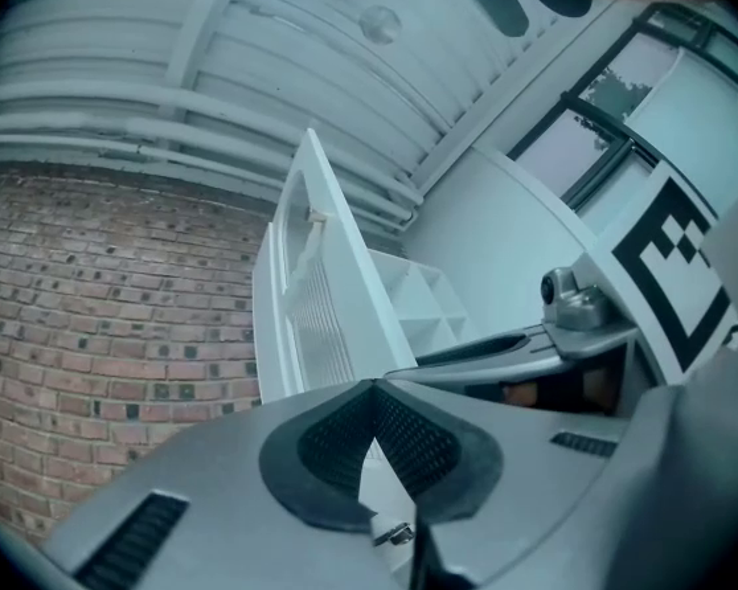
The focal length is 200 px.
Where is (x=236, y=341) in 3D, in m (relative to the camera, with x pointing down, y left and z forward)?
(0.159, 0.435, 0.582)

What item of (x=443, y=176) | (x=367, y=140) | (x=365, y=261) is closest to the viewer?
(x=365, y=261)

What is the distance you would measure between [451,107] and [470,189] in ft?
2.282

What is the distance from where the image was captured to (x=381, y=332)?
0.150 m

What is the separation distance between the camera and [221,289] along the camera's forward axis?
2.105 feet

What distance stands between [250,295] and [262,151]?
0.736m

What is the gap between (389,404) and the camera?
0.093 metres

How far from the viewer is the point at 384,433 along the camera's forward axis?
0.096 m

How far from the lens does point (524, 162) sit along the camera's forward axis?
123.2 cm

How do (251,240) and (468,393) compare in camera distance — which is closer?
(468,393)

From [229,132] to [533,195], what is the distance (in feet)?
6.455

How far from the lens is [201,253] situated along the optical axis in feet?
2.144

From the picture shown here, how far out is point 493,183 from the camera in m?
1.180

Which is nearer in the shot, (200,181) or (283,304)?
(283,304)

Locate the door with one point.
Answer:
[314, 302]

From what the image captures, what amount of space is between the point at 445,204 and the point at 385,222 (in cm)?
52.7

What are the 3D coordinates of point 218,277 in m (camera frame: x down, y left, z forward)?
(-0.061, 0.572, 0.656)

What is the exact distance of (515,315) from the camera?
1.077 metres
